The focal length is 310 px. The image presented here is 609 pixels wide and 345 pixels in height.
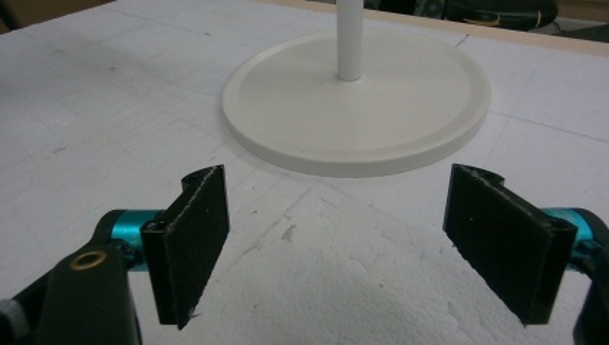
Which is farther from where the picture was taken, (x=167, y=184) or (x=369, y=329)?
(x=167, y=184)

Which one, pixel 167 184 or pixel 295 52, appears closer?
pixel 167 184

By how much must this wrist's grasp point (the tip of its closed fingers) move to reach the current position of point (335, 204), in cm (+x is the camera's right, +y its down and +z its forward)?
(0.8, 1.2, 6.1)

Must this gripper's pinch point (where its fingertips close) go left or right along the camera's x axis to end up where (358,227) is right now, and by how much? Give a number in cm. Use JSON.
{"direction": "right", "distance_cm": 1.9}

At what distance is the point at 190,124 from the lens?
0.243m

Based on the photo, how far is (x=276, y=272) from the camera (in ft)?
0.478

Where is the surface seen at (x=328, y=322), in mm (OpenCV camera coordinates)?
(10, 61, 127)

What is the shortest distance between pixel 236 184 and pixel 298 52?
16.4cm

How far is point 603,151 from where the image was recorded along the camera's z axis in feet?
0.606

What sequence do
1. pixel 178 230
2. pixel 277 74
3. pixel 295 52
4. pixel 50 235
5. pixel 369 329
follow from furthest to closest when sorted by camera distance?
pixel 295 52 → pixel 277 74 → pixel 50 235 → pixel 369 329 → pixel 178 230

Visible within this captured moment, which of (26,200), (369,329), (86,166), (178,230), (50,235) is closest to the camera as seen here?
(178,230)

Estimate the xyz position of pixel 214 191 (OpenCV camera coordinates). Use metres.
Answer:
(-0.027, 0.006, 0.095)

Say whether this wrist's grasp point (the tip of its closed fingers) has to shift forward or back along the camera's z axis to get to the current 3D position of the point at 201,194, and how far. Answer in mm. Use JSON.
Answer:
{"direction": "back", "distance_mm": 27}

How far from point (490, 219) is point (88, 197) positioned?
215 millimetres

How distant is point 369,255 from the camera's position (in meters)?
0.147

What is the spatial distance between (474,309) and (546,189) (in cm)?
8.9

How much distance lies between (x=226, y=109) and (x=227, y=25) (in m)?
0.234

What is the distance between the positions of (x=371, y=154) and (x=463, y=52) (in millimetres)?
158

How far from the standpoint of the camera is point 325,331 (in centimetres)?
12.4

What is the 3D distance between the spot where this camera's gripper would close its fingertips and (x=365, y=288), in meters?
0.053

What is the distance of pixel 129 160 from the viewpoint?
8.53 inches

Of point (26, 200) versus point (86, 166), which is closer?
point (26, 200)

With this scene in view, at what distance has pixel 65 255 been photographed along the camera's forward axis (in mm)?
163

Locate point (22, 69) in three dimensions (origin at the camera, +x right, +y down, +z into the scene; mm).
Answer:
(-331, -120, 365)

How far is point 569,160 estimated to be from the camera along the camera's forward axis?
0.182 m

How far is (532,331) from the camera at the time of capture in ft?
0.388
